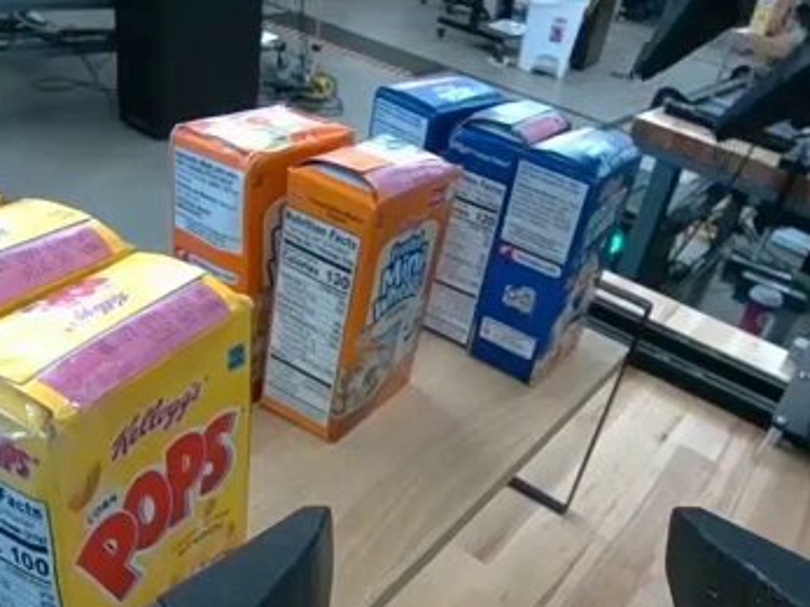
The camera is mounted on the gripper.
closest to end effector among the blue box at (573, 176) and the orange box at (372, 192) = the orange box
L/R offset to the yellow box at (87, 395) = left by 8.8 cm
